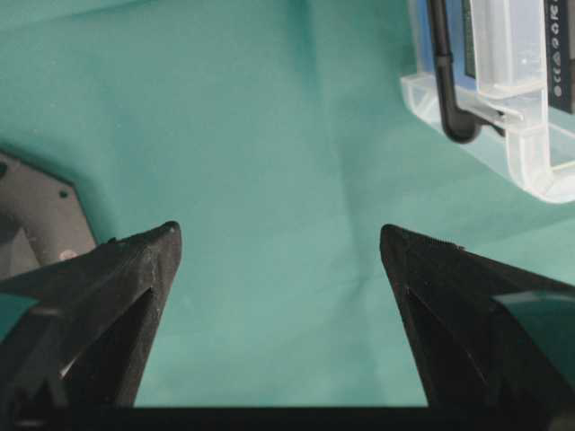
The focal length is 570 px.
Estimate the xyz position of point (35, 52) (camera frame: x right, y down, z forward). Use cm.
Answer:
(-15.1, -9.9, 35.5)

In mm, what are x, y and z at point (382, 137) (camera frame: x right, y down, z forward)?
(77, -54, 422)

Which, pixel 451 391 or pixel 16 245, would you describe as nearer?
pixel 451 391

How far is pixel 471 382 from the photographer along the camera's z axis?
0.124 meters

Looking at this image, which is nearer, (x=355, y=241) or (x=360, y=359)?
(x=355, y=241)

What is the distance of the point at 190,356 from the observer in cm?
46.8

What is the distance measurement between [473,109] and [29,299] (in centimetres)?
25.7

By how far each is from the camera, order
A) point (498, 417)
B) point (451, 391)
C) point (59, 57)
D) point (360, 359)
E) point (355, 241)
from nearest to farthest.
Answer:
point (498, 417) → point (451, 391) → point (59, 57) → point (355, 241) → point (360, 359)

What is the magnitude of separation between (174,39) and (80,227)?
0.461ft

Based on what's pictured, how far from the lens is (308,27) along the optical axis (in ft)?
1.247

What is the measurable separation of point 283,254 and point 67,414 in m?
0.353

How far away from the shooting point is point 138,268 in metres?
0.127

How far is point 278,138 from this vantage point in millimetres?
406

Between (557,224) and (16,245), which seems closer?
(16,245)

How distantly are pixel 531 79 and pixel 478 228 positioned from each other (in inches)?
9.52

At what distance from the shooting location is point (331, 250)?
0.451m

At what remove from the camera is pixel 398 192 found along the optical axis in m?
0.442

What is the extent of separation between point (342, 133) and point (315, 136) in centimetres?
2.0

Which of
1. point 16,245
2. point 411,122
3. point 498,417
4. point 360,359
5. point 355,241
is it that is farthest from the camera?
point 360,359

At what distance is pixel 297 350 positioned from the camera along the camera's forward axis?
0.484 m

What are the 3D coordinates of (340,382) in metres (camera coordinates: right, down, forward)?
(0.055, 0.151, 0.506)

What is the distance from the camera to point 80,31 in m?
0.355

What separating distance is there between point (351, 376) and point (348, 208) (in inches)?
6.42
